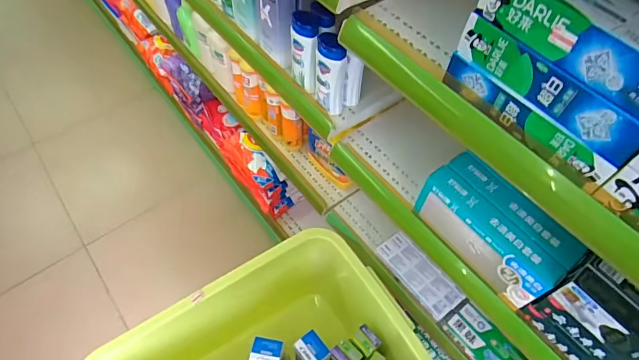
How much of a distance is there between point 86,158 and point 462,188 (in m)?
1.688

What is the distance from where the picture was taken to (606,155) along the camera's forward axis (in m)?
0.375

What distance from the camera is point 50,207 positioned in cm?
163.2

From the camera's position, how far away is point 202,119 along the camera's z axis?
155.3cm

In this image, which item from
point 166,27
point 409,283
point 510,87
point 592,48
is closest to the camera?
point 592,48

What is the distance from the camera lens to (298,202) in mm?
1394

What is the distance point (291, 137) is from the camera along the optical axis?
1.093m

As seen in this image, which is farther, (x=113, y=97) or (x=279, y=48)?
(x=113, y=97)

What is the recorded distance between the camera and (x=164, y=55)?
5.532ft

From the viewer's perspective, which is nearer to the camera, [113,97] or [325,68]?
[325,68]

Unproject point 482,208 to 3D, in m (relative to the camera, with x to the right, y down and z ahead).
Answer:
(0.239, 0.041, 0.594)

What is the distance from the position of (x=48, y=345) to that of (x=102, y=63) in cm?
123.7

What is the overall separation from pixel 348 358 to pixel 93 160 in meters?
1.526

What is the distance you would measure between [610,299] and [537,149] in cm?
21.9

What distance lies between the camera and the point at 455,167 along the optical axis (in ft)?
2.078

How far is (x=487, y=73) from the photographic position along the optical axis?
0.434 metres

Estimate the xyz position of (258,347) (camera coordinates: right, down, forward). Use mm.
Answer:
(-106, 288, 701)

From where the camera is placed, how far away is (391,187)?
0.744 m

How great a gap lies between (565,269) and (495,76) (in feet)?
0.979

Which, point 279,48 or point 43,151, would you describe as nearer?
point 279,48

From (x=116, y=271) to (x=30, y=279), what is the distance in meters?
0.269

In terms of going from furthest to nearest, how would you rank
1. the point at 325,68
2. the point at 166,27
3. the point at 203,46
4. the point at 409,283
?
1. the point at 166,27
2. the point at 203,46
3. the point at 409,283
4. the point at 325,68

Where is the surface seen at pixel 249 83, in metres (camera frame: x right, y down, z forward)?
(-0.186, -0.255, 1.074)
